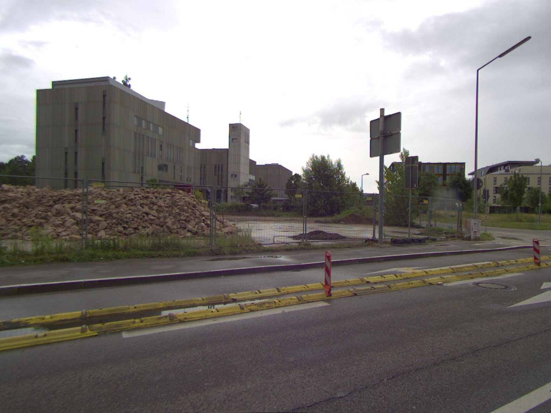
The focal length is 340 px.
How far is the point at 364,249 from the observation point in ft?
36.7

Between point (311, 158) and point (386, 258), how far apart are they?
128 feet

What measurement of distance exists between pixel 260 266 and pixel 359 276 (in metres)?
2.54

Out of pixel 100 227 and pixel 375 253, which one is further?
pixel 100 227

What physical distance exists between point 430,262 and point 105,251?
8819mm

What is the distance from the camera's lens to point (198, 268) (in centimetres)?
792

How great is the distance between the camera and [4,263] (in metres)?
7.68

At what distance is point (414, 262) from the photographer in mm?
9575

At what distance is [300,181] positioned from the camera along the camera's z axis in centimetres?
4984

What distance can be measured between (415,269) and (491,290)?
6.34ft

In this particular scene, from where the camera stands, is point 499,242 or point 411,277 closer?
point 411,277

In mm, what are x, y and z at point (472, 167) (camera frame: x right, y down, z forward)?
(9862, -1892, 16829)

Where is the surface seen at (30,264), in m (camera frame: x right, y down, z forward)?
(-5.48, 1.26, 7.67)

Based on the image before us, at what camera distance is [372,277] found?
722 centimetres

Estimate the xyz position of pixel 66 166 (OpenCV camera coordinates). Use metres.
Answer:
(-41.86, -7.66, 68.56)

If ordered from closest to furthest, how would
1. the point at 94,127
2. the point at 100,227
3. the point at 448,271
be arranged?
the point at 448,271 → the point at 100,227 → the point at 94,127

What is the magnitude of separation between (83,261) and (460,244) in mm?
12950

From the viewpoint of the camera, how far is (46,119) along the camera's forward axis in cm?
6937

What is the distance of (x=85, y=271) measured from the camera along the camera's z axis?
7047 millimetres

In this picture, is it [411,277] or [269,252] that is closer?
[411,277]

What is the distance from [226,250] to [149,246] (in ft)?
7.26

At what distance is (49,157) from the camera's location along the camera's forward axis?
69.6 metres

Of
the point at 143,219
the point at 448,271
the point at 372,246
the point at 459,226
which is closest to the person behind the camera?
the point at 448,271
